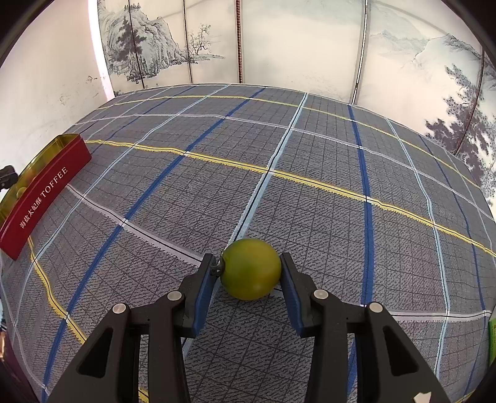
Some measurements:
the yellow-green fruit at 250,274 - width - 1.2 inches
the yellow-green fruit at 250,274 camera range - 3.7 inches
